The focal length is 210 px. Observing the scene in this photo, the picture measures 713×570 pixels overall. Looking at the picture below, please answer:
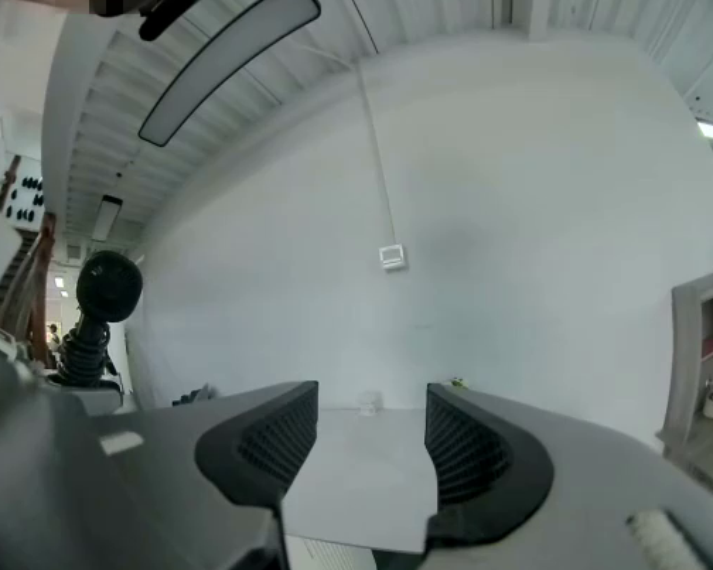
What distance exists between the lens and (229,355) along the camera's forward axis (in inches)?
44.26

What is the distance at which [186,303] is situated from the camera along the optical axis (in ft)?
4.533

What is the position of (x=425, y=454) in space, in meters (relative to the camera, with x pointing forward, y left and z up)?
(0.483, -0.183, -0.471)

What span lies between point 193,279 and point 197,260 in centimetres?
13.8

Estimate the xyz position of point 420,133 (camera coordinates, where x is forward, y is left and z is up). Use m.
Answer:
(0.753, -0.263, 0.634)

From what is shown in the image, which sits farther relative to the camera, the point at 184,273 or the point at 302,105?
the point at 184,273

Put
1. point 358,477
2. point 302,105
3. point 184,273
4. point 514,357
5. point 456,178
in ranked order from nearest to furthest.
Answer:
point 358,477, point 514,357, point 456,178, point 302,105, point 184,273

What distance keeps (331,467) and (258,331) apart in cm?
74.3

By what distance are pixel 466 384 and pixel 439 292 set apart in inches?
13.25

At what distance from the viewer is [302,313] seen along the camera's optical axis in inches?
36.44

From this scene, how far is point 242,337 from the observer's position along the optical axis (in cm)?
108.2

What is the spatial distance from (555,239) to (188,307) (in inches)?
82.58

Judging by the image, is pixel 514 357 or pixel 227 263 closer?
pixel 514 357

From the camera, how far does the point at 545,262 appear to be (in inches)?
22.10

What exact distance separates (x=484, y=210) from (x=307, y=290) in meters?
0.769

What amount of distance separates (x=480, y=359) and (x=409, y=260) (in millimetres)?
426

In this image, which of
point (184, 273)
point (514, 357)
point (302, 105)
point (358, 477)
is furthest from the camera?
point (184, 273)

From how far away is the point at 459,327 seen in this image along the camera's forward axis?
0.672 meters

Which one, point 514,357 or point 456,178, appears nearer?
point 514,357

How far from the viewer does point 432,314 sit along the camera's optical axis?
710mm

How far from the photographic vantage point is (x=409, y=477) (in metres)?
0.411

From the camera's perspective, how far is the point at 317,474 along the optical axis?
18.08 inches

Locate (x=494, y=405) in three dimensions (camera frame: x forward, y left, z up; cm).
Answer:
(6.4, -5.0, -4.5)
